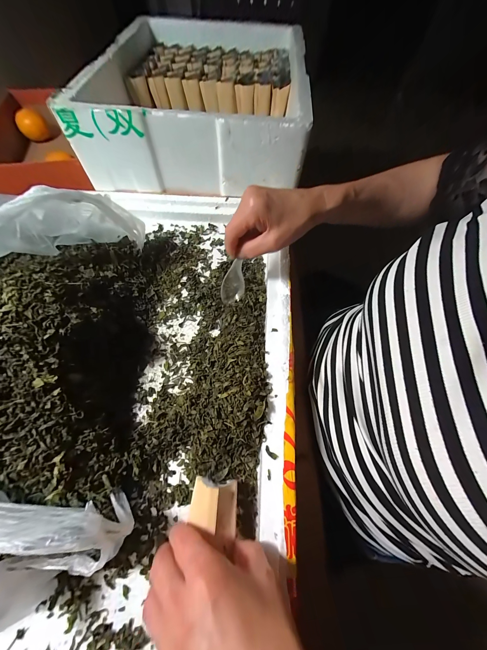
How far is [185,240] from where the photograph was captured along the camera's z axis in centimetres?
40.4

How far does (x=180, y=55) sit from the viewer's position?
1.751ft

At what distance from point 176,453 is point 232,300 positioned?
0.208 metres

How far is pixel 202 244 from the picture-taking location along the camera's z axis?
40.2 cm

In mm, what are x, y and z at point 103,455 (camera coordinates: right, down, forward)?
(-137, 127, 228)

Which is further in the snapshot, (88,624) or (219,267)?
(219,267)

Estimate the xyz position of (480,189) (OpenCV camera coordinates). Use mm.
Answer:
(214, -122, 209)

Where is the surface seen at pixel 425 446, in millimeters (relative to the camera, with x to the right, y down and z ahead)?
(113, 76, 145)

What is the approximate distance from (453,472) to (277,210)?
24.4 cm

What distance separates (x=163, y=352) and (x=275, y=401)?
0.159m

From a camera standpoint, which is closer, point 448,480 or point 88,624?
point 448,480

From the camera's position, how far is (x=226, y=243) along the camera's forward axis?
0.912ft

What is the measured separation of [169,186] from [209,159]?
0.288 ft

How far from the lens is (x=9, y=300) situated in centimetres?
22.0

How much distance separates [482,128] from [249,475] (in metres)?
0.692

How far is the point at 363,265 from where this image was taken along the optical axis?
809 millimetres

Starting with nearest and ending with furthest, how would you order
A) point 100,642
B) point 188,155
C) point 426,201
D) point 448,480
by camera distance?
1. point 448,480
2. point 100,642
3. point 426,201
4. point 188,155

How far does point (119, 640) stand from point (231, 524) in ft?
0.412

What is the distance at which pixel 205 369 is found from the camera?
29.9 centimetres

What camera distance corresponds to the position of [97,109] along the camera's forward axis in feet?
1.018

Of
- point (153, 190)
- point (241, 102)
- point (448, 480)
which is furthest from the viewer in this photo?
point (241, 102)

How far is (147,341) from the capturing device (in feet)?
1.042

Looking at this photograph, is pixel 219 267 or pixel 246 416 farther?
pixel 219 267
